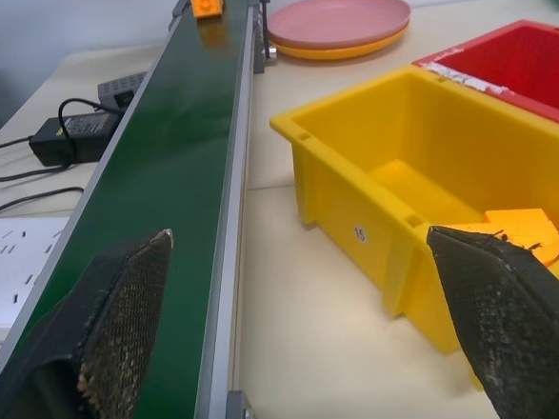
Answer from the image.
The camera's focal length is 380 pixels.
Prompt: Camera-to-spot at pixel x=371, y=91 range?
Response: 26.4 cm

Prompt: Could you check if the spot at pixel x=455, y=236 is closer to the camera than 5.4 cm?
Response: nope

Prompt: Which is nearer to us in this shot, the spot at pixel x=199, y=211 or the spot at pixel x=297, y=162?
Response: the spot at pixel x=199, y=211

Prompt: how far away is the spot at pixel x=394, y=204 from the camera in this shot
Response: 17.4 cm

